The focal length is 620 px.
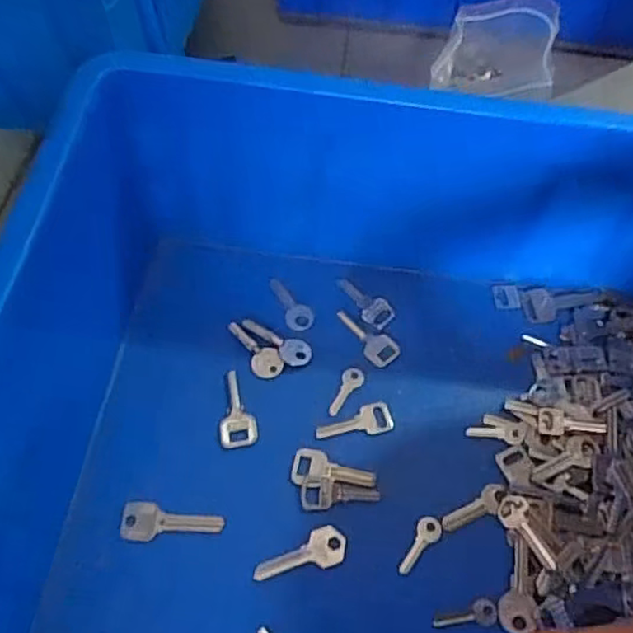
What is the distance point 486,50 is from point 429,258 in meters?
0.211

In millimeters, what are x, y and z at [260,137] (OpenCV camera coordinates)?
(-35, -111, 386)

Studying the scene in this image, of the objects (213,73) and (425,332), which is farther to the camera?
(425,332)

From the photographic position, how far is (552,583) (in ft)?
1.193

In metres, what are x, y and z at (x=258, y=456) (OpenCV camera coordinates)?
(-0.037, 0.090, 0.400)

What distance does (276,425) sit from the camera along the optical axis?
0.411 meters

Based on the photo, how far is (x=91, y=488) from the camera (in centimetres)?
38.0

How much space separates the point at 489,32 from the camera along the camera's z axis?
20.41 inches

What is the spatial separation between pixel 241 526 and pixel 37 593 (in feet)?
0.384

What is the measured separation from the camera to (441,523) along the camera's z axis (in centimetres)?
38.7

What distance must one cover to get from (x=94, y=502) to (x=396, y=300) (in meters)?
0.247

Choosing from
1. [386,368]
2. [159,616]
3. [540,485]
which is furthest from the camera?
[386,368]

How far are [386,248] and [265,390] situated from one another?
13.8 cm

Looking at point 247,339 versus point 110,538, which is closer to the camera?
point 110,538

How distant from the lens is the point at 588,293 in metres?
0.470

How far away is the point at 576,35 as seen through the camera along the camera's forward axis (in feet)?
2.044

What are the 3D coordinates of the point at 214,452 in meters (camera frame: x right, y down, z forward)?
(-0.065, 0.088, 0.399)

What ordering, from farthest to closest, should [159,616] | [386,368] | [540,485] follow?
[386,368]
[540,485]
[159,616]

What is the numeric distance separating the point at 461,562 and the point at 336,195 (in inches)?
9.75

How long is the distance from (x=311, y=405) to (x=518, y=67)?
37.2cm

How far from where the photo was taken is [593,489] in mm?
394

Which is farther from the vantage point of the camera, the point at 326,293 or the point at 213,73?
the point at 326,293

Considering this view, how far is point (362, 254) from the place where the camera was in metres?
0.471
